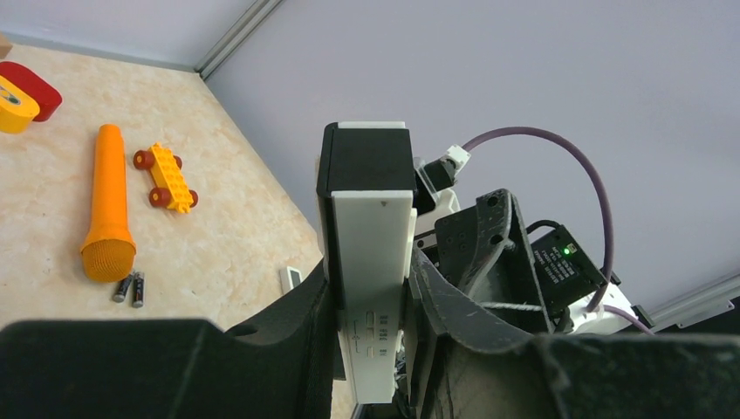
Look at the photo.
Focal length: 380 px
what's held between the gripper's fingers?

a white and black object

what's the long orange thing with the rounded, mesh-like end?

a toy microphone

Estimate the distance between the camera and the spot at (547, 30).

Approx. 708 millimeters.

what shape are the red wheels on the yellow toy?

round

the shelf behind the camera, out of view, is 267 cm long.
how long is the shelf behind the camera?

the shelf is 267 cm long.

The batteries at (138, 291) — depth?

Approx. 424 millimeters.

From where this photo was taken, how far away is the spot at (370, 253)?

Approx. 99 millimeters.

